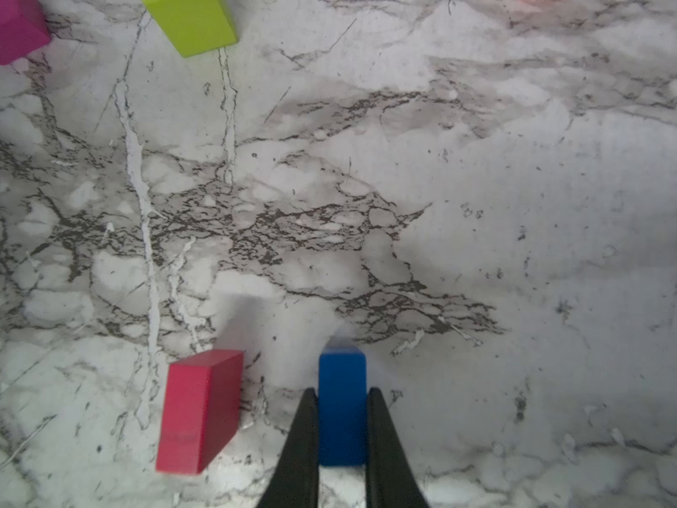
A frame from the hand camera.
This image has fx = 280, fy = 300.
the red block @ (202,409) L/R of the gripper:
left
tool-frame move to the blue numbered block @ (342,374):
left: 0 mm, up: 14 mm, forward: 0 mm
